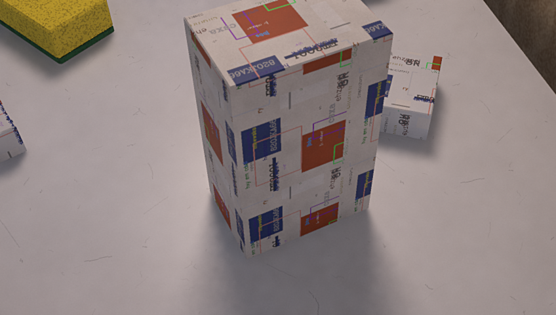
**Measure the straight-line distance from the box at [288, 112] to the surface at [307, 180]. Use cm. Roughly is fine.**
I'd say 7 centimeters.

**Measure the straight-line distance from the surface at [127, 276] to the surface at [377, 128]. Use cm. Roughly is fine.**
I'd say 19 centimeters.

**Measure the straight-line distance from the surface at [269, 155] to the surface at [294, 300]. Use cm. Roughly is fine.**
I'd say 10 centimeters.

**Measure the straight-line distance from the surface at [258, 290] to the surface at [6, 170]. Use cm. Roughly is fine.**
I'd say 22 centimeters.

